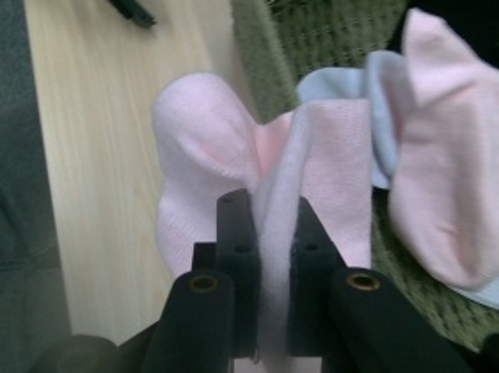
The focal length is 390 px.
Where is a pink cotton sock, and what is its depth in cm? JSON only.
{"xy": [453, 190], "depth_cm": 23.4}
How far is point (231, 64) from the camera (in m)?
0.319
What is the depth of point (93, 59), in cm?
33.7
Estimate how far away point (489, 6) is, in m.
0.280
